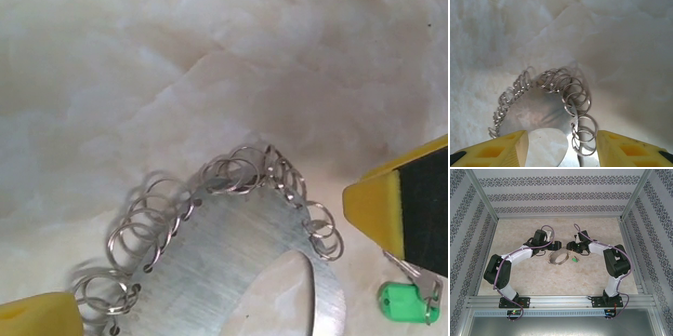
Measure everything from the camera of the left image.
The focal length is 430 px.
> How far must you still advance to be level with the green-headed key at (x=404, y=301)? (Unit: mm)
128
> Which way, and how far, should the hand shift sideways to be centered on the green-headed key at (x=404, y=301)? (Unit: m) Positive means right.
0.073
